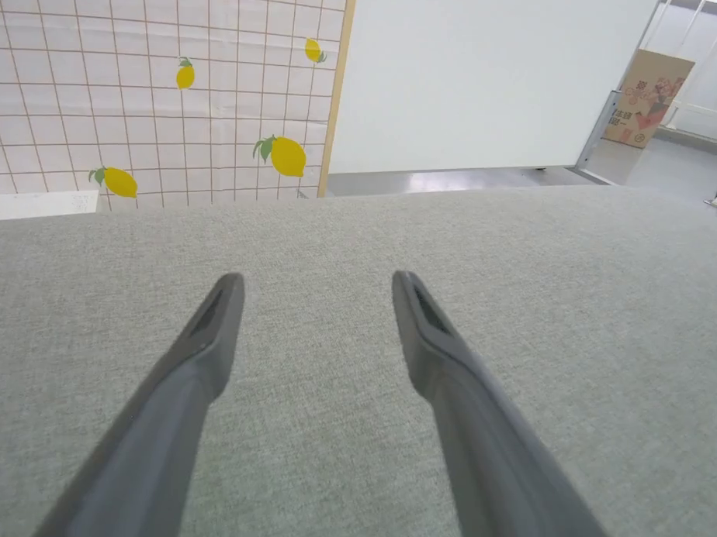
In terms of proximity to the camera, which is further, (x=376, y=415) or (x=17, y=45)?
(x=17, y=45)

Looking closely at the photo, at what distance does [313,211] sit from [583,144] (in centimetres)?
158.0

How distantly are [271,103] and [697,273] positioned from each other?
0.660 m

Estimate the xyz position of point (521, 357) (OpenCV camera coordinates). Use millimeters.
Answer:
(79, 44, 202)

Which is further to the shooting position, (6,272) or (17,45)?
(17,45)

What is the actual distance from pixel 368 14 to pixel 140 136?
59.4cm

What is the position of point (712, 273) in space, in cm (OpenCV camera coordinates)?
(28.2, 0.4, 33.5)

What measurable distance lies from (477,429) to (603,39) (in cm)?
159.9

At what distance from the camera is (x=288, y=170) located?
807 millimetres

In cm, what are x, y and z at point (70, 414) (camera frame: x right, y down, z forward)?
(-10.6, 5.4, 12.6)

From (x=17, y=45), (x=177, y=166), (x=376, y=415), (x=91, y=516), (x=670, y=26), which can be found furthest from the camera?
(x=670, y=26)

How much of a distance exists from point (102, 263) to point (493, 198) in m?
0.344

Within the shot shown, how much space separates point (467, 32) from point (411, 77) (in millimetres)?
185

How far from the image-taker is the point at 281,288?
0.683ft

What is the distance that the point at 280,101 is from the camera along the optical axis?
0.712 meters

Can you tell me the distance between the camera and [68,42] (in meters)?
0.501

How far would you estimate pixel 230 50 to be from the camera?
619 millimetres

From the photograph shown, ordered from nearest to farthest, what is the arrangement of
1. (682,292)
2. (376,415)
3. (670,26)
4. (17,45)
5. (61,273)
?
(376,415)
(61,273)
(682,292)
(17,45)
(670,26)

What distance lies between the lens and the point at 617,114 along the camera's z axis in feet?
8.495

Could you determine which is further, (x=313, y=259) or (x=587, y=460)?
(x=313, y=259)

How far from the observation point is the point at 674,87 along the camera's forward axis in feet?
7.953

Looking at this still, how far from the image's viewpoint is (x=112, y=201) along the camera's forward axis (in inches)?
26.39

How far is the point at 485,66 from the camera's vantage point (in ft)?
3.651
